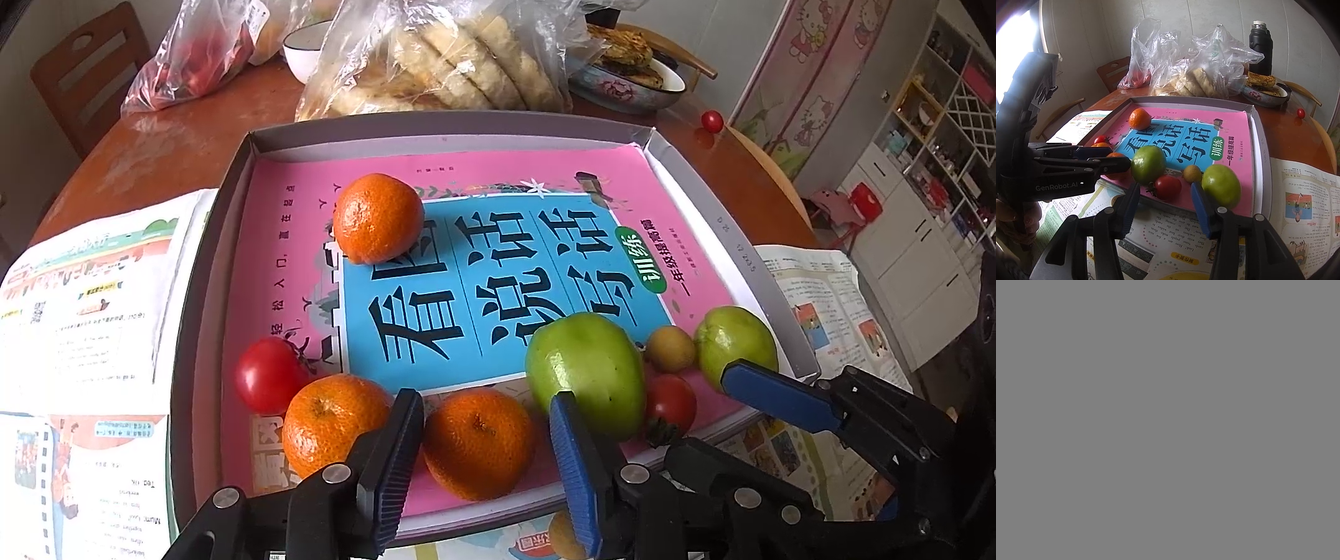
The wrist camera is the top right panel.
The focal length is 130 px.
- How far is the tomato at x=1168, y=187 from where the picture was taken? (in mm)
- 131 mm
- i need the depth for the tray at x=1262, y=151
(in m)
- 0.153 m
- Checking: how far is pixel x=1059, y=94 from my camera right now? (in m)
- 0.727 m
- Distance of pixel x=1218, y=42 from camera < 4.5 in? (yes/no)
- no
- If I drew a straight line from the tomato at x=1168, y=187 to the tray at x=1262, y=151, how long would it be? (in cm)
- 14.1 cm
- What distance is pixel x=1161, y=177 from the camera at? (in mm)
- 140 mm
